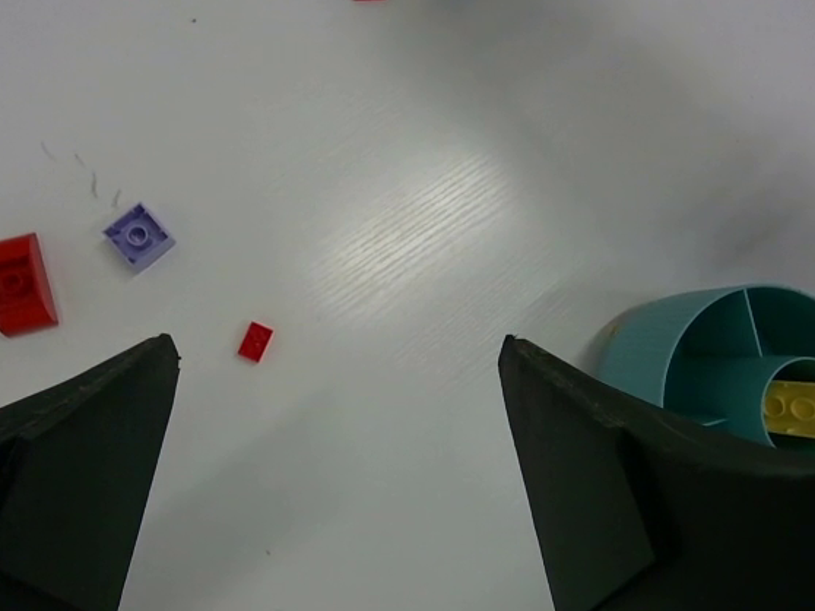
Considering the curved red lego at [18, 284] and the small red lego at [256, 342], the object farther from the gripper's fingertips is the curved red lego.
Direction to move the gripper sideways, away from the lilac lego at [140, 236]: right.
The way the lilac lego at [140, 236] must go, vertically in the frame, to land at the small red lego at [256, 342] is down.
